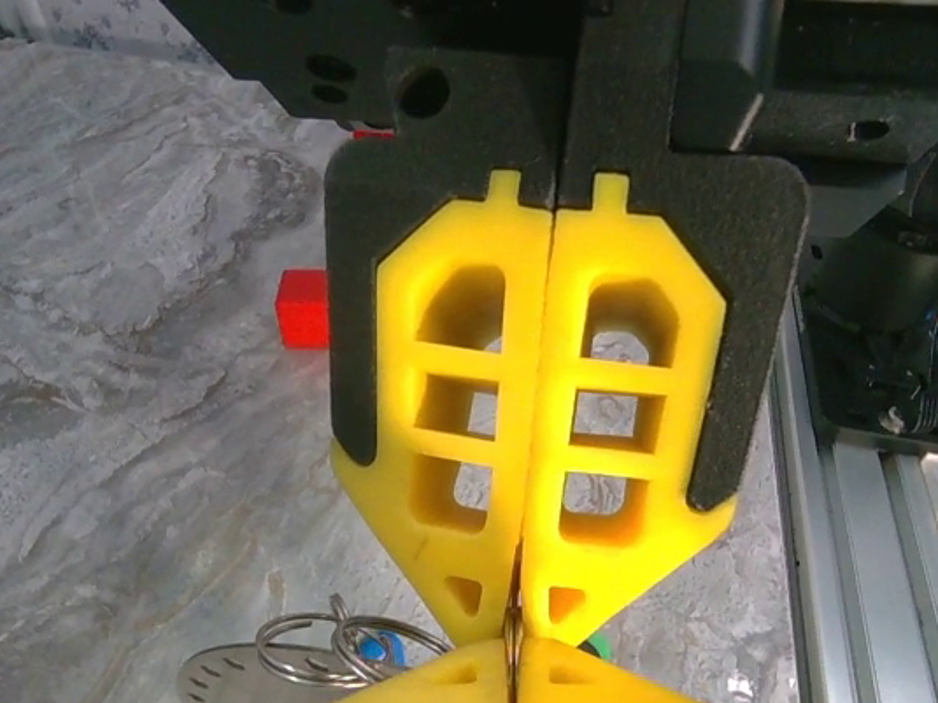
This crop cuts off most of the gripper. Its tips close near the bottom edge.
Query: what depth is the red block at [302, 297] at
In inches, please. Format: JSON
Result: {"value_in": 13.3}
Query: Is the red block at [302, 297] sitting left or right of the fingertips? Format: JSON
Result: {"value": "left"}
